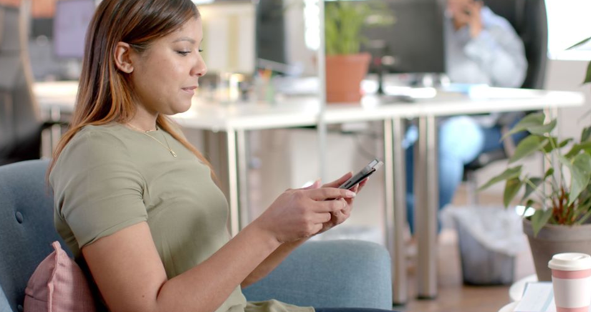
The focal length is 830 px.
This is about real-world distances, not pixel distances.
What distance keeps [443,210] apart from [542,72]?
0.86 m

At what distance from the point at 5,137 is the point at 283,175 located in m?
1.18

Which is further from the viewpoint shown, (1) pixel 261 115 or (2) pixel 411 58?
(2) pixel 411 58

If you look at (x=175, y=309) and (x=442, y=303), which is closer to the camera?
(x=175, y=309)

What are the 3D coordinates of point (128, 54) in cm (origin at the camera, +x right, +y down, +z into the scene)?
(-25, -15, 121)

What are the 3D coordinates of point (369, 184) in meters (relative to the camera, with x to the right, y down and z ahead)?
(0.33, 0.12, 3.61)

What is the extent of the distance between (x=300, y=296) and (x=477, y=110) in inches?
66.5

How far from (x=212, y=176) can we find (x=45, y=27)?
5.43 meters

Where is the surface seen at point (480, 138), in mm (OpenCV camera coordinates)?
(814, -78, 3609)

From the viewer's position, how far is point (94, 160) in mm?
1135

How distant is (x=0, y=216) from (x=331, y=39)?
1.90m

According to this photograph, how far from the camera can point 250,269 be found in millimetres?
1143

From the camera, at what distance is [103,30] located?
47.8 inches

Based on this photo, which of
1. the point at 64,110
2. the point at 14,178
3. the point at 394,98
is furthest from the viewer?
the point at 64,110

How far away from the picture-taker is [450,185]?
3.56m

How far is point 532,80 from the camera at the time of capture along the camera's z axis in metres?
3.81

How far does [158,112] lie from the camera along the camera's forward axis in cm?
130

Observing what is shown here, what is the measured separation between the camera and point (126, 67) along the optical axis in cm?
122

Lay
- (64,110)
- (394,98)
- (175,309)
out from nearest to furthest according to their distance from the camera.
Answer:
(175,309)
(394,98)
(64,110)

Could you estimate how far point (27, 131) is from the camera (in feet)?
11.3

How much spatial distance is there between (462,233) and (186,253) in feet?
7.04

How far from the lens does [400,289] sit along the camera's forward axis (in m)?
2.97

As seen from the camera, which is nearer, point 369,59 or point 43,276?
point 43,276
